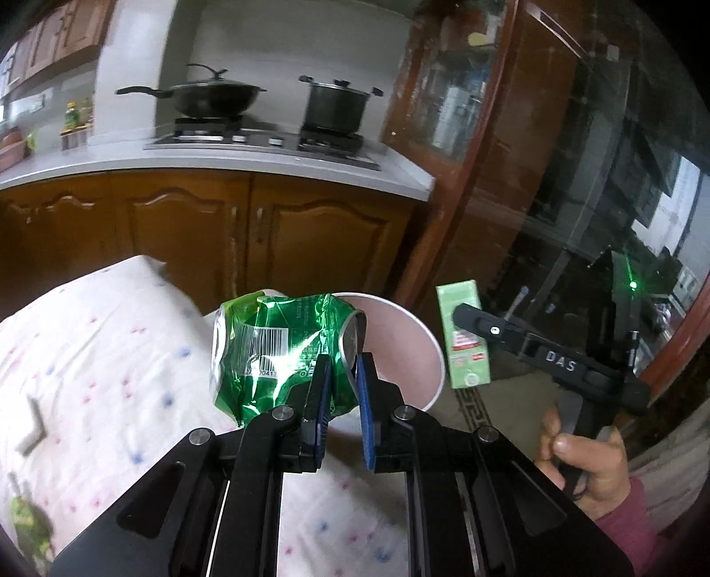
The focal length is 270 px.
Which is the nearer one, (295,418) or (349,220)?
(295,418)

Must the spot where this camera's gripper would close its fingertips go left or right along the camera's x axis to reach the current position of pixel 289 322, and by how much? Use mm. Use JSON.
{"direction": "left", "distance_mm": 25}

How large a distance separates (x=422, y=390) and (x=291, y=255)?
0.575 meters

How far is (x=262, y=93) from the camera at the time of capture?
90.1 centimetres

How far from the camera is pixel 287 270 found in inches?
32.59

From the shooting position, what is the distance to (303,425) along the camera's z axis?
2.92 inches

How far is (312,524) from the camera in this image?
0.170 meters

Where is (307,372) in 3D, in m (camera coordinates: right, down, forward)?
(-0.015, 0.036, 0.119)

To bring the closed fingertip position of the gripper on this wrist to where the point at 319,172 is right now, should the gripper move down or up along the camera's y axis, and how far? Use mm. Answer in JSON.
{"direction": "up", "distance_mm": 328}

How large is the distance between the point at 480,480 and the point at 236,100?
0.996 meters

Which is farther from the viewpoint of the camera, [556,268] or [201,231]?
[556,268]

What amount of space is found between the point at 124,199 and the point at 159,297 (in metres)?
0.530

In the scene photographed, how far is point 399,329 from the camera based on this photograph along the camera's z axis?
1.331 ft

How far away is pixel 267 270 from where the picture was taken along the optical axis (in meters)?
0.817

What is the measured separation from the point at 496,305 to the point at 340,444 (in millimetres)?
1030

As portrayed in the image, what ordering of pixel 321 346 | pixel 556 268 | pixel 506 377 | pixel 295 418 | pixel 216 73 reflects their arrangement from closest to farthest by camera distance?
pixel 295 418, pixel 321 346, pixel 216 73, pixel 556 268, pixel 506 377

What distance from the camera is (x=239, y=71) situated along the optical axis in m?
0.815

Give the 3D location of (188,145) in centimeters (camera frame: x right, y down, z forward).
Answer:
(-44.1, -42.3, 61.7)

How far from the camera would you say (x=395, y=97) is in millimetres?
959

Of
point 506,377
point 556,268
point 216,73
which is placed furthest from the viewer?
point 506,377

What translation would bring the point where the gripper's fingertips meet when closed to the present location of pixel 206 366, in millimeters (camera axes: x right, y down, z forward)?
(-149, 48, 139)

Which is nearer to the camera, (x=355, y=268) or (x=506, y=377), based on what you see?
(x=355, y=268)

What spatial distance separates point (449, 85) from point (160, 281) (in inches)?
39.66

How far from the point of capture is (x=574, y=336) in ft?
2.605

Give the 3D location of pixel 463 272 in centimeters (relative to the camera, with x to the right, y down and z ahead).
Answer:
(35.9, -5.7, 75.6)

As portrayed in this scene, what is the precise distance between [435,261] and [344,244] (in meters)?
0.267

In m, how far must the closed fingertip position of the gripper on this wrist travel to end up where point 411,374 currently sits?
0.296
